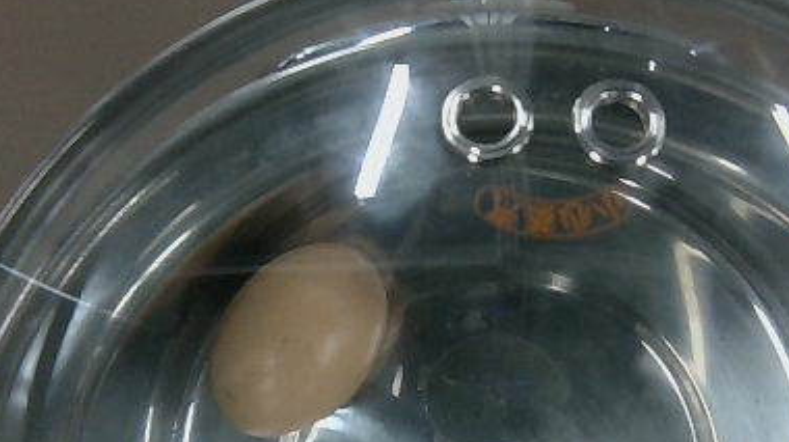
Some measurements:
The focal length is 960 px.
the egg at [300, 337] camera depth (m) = 0.248
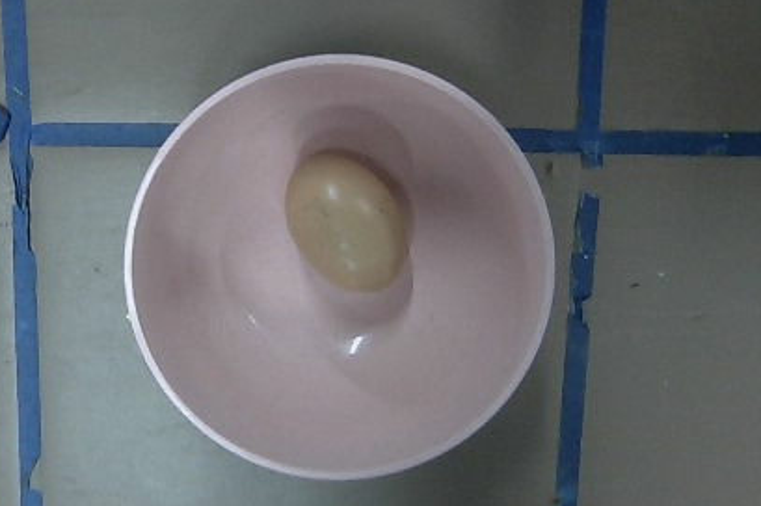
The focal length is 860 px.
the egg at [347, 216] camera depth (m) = 0.321
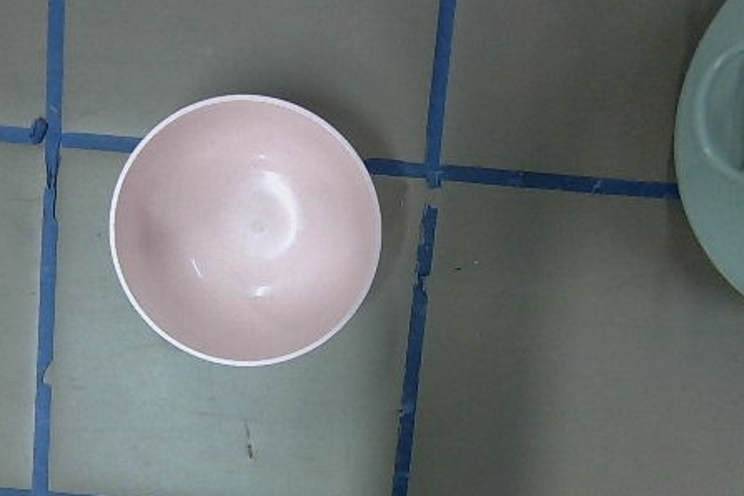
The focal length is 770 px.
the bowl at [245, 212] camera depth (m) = 0.481
